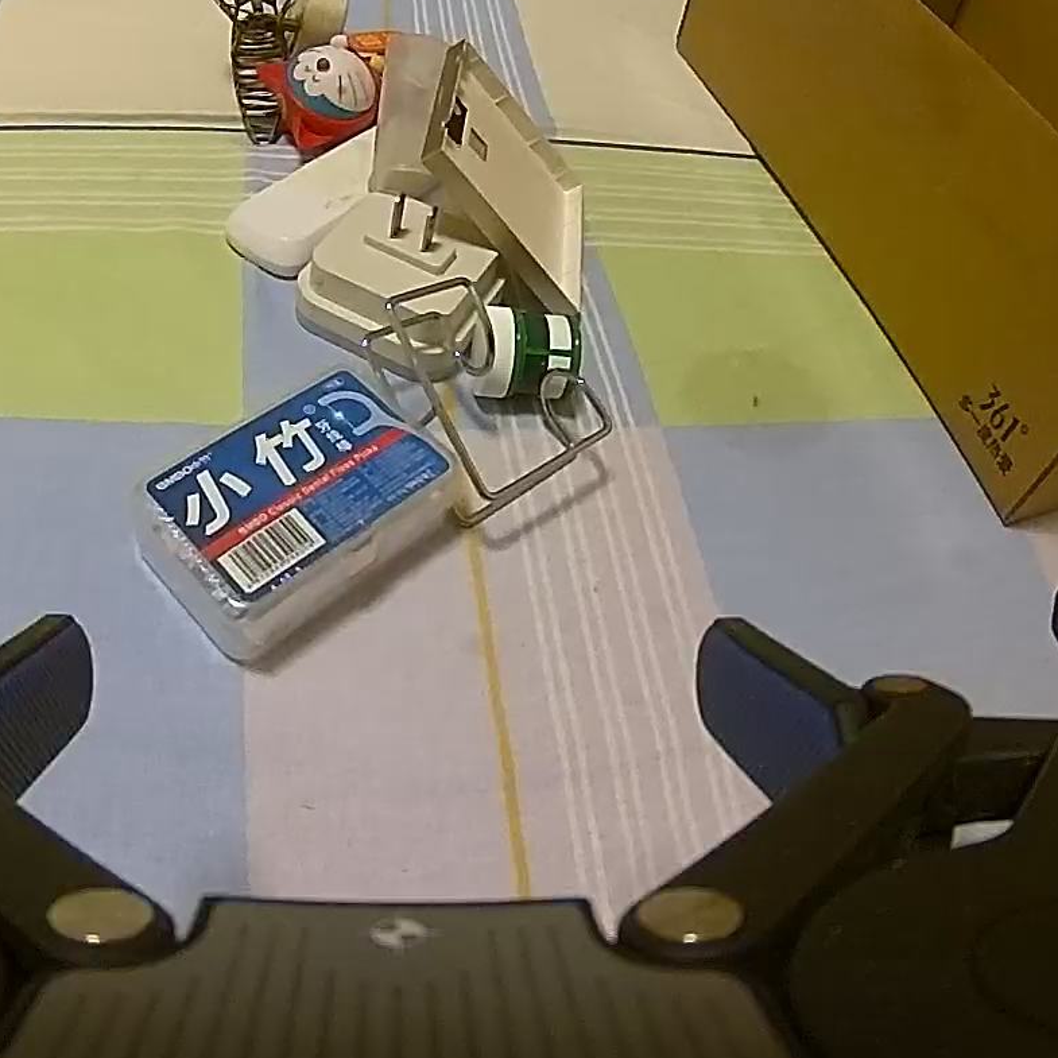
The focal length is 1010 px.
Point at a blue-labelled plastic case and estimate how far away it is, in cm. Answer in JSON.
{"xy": [297, 507], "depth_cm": 27.3}
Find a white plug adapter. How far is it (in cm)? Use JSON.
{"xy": [398, 275], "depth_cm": 34.8}
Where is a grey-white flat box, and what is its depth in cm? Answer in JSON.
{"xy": [492, 174], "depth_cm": 36.4}
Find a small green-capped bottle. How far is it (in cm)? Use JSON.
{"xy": [533, 352], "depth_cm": 33.1}
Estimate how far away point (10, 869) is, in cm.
6.4
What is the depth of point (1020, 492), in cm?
32.5
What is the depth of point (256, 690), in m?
0.267
